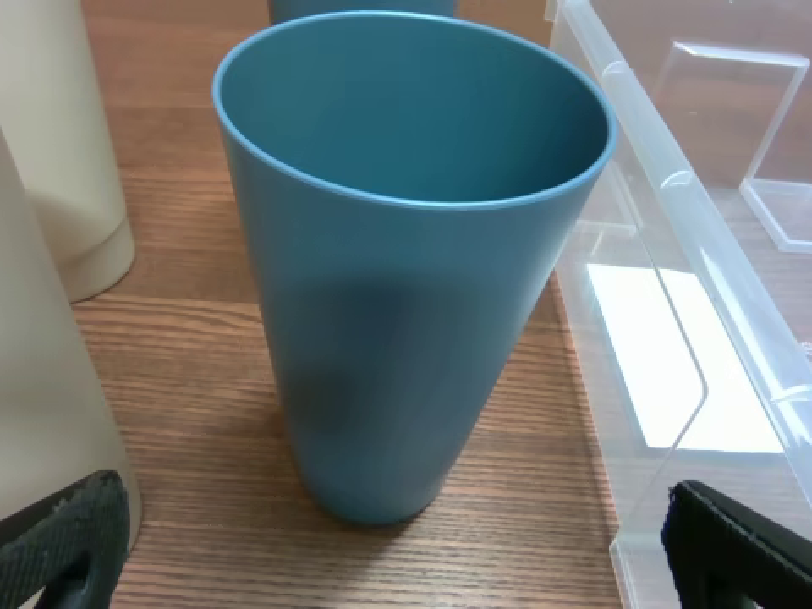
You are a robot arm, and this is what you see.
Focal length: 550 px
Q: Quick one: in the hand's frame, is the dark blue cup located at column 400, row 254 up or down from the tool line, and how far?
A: You'd move 3.5 centimeters up.
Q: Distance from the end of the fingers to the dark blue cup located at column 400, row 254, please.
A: Close to 4.5 centimeters.
